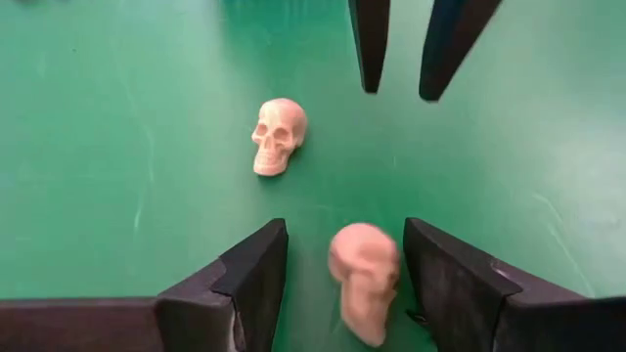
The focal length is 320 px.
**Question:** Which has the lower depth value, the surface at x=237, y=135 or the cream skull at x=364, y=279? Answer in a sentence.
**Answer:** Between the cream skull at x=364, y=279 and the surface at x=237, y=135, the nearer to the camera turns out to be the cream skull at x=364, y=279.

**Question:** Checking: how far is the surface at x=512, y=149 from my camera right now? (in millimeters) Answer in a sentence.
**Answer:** Relative to the camera, the surface at x=512, y=149 sits at a depth of 127 millimeters.

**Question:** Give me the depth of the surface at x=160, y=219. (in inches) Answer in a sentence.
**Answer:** From where the picture was taken, the surface at x=160, y=219 is about 4.6 inches away.

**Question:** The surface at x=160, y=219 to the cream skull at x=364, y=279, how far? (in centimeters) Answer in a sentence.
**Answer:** The distance from the surface at x=160, y=219 to the cream skull at x=364, y=279 is 7.7 centimeters.

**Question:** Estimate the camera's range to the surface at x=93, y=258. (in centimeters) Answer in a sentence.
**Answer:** In camera coordinates, the surface at x=93, y=258 has a depth of 10.9 centimeters.

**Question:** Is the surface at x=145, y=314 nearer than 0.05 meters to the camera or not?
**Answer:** Yes.

